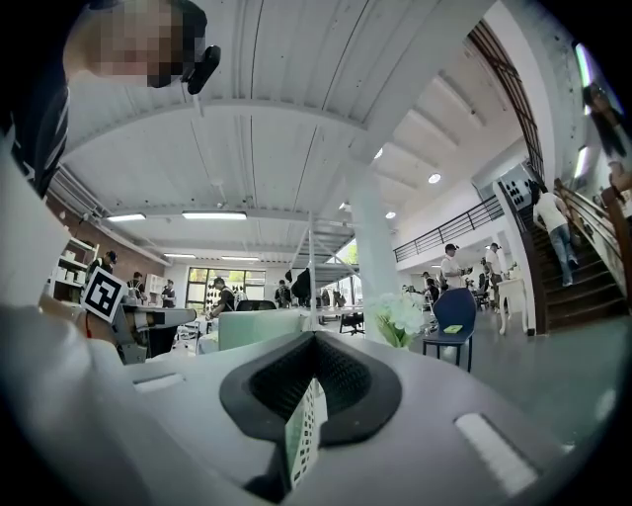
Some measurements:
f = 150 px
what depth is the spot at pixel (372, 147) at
The spot at pixel (372, 147) lies at roughly 139 centimeters from the camera.

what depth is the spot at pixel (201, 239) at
The spot at pixel (201, 239) lies at roughly 393 centimeters from the camera.

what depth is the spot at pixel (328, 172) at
The spot at pixel (328, 172) lies at roughly 205 centimeters from the camera.

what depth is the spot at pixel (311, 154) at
The spot at pixel (311, 154) lies at roughly 175 centimeters from the camera.

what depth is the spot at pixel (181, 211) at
The spot at pixel (181, 211) lies at roughly 237 centimeters from the camera.

